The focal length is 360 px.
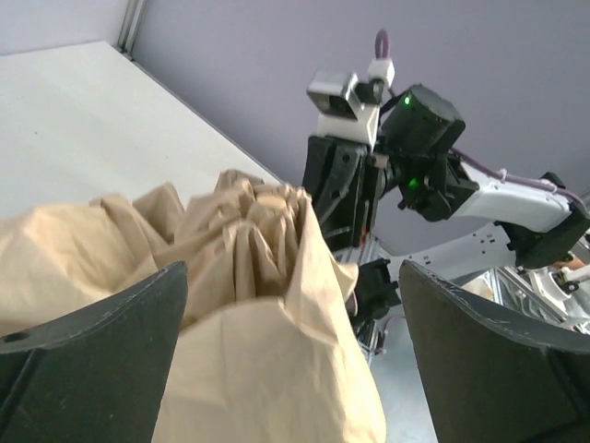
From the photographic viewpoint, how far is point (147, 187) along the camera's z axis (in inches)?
25.05

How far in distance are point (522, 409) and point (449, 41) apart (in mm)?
780

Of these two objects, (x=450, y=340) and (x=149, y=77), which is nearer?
(x=450, y=340)

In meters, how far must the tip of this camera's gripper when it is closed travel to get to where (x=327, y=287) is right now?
0.074

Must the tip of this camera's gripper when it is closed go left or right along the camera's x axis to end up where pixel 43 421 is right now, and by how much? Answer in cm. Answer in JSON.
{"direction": "left", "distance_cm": 4.6}

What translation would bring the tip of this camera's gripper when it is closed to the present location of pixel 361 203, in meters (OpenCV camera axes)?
(0.060, -0.037, 0.182)

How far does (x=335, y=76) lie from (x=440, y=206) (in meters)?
0.206

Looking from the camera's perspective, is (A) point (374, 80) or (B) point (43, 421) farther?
(A) point (374, 80)

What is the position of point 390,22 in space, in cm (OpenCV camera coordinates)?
(18.3, -40.0, 70.8)

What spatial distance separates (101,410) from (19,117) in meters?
0.675

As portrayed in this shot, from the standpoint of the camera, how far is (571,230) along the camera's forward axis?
0.503 metres

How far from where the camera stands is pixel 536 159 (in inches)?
29.62

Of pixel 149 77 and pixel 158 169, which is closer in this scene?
pixel 158 169

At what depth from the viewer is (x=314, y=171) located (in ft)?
1.063

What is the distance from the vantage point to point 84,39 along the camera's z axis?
2.550ft

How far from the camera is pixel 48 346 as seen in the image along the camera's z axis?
0.066 m

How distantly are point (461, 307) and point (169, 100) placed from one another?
86.7 cm

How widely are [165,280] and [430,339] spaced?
9.0cm

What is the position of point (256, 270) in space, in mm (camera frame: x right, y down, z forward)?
(-29, 32, 251)

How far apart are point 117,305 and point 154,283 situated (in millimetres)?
19

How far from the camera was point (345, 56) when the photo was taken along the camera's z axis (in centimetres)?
76.4

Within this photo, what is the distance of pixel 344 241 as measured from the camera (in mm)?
339

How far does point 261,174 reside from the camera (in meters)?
0.848

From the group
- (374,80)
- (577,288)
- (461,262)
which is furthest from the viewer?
(577,288)

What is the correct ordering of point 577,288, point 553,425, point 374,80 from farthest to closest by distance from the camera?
1. point 577,288
2. point 374,80
3. point 553,425

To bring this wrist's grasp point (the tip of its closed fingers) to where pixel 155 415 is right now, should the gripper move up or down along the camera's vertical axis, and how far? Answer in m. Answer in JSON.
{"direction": "down", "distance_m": 0.043}

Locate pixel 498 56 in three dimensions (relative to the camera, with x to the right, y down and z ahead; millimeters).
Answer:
(384, -321, 684)
